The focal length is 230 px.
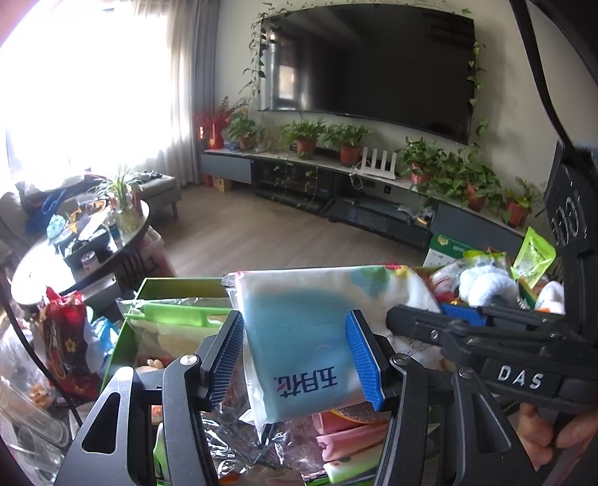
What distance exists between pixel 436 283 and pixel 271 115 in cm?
189.3

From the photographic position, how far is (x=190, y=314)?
0.17 m

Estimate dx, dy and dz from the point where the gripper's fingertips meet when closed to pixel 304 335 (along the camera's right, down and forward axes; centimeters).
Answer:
(0.4, 0.5, -2.2)

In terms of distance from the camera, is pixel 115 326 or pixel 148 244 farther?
pixel 148 244

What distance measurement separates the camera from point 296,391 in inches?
3.53

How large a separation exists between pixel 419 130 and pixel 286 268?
117.9cm

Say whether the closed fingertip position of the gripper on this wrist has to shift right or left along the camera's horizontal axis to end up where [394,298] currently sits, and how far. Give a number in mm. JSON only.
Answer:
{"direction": "right", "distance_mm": 66}

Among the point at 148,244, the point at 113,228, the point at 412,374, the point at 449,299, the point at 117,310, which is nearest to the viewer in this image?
the point at 412,374

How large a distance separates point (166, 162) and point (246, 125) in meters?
0.94

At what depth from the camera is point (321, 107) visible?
4.566 ft

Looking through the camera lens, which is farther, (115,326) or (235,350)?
(115,326)

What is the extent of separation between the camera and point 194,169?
7.031 ft

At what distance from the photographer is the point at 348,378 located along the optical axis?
0.330 ft

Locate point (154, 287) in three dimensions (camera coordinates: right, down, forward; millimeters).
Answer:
(-153, 34, 212)

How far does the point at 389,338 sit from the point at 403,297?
3.7 cm

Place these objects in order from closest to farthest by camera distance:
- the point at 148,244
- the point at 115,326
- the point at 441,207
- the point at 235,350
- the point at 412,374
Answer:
the point at 412,374 → the point at 235,350 → the point at 115,326 → the point at 148,244 → the point at 441,207

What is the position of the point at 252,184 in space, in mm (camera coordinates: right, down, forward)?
(-373, -588, 1806)

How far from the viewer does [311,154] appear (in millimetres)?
1506

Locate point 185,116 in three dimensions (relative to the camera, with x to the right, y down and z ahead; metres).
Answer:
(-1.114, -1.391, 1.798)

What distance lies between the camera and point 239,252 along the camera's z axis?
1295 millimetres

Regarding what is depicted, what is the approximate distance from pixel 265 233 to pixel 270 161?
58.0 centimetres

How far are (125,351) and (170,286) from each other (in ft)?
0.28

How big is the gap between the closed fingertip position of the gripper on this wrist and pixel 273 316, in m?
0.02

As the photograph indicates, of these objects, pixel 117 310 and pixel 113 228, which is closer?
pixel 117 310

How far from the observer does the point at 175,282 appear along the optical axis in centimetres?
21.6

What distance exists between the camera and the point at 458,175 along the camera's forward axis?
3.212ft

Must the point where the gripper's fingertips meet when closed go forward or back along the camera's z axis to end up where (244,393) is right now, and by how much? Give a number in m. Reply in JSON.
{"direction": "forward", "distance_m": 0.019}
